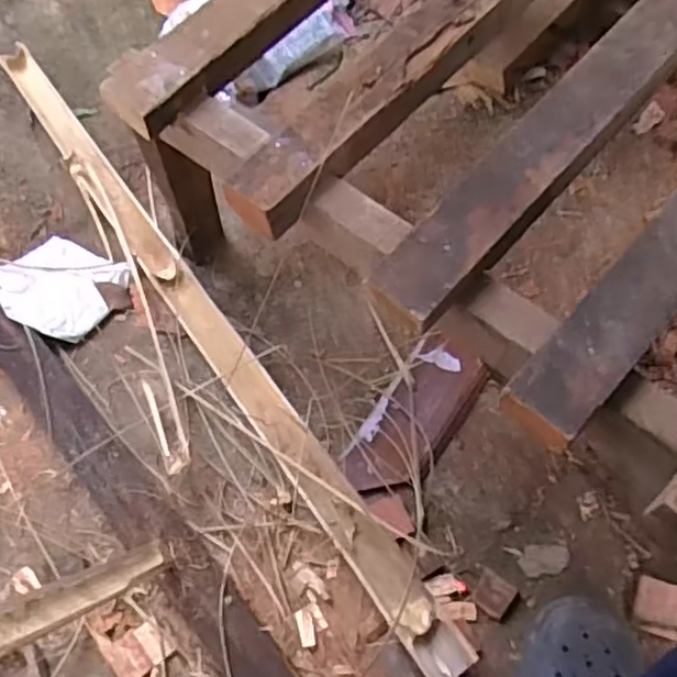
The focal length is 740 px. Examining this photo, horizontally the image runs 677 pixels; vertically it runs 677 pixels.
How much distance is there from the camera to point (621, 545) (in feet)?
2.609

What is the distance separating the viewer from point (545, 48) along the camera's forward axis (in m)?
1.048

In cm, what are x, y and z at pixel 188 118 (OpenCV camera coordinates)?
(-14.3, -20.8, 70.4)

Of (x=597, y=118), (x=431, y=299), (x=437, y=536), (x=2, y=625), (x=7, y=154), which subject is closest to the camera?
(x=2, y=625)

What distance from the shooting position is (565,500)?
2.677ft

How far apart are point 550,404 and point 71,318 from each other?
0.617 m

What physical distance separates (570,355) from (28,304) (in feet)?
2.166

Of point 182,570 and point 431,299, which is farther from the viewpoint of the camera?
point 182,570

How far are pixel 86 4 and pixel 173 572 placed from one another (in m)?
0.930

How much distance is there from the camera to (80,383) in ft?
2.855

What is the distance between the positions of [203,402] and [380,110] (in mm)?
390

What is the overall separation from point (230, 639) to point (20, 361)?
1.334 ft

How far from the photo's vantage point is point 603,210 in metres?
0.962

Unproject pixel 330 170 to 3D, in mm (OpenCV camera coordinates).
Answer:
(-8, -146, 655)

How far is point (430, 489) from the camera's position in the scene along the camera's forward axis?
809 mm

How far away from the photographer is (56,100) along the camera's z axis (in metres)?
1.075

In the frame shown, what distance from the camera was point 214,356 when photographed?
0.878 m

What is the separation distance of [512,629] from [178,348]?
1.619ft

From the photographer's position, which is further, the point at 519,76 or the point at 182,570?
the point at 519,76

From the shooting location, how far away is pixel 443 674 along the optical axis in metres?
0.707

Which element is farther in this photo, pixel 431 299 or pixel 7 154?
pixel 7 154

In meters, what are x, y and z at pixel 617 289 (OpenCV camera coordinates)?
(0.205, -0.035, 0.562)

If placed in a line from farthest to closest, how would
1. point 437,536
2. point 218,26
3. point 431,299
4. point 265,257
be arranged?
point 265,257 > point 437,536 > point 218,26 > point 431,299
